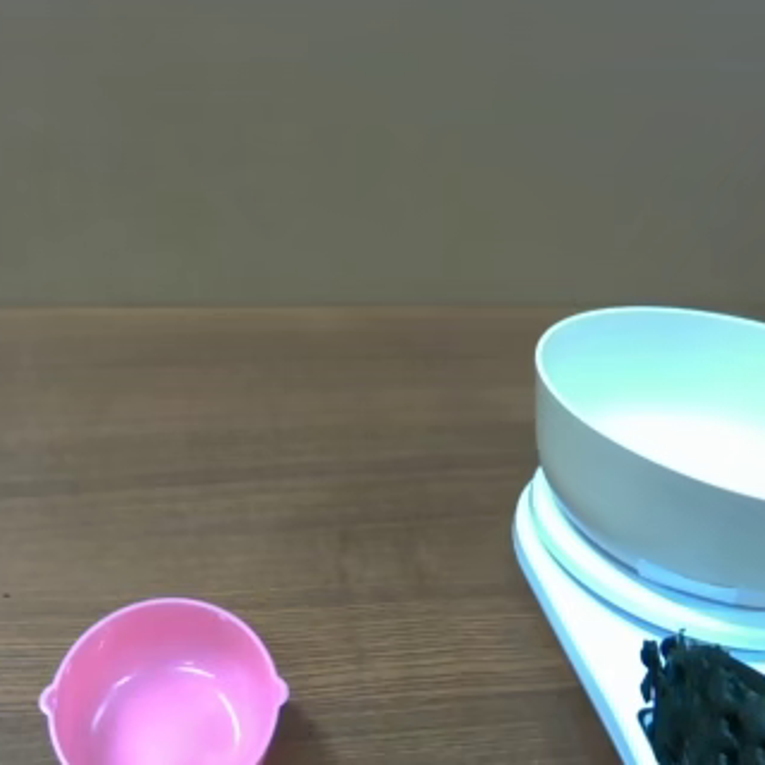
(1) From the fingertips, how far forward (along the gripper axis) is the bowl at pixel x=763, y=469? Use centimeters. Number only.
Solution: 24.8
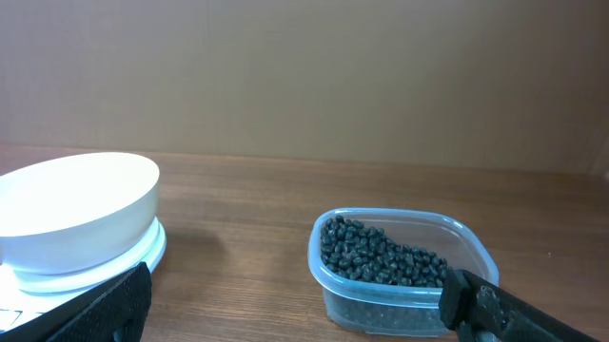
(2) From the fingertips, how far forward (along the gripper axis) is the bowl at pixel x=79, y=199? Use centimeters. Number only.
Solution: 25.0
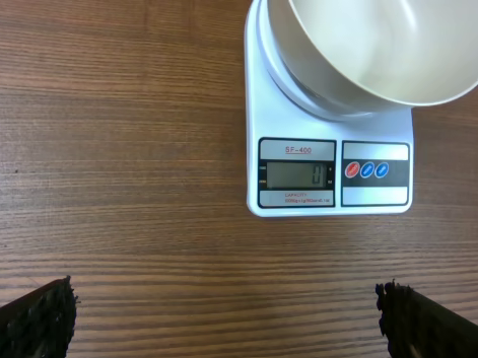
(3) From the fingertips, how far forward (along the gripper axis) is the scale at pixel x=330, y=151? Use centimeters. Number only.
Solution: 18.4
